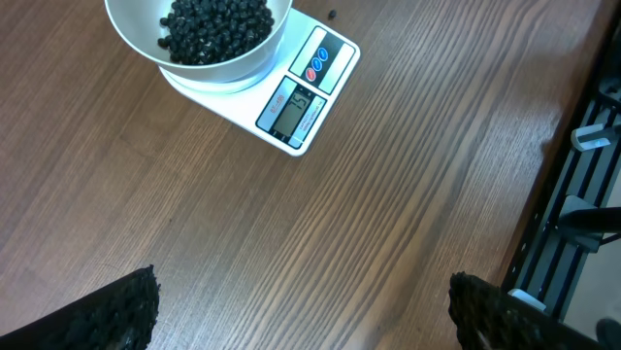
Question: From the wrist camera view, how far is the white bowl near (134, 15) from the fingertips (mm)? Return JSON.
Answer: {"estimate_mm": 320}

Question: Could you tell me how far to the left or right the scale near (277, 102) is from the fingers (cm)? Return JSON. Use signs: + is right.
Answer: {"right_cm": -3.7}

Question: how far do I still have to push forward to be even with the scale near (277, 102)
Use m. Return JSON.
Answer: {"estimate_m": 0.273}

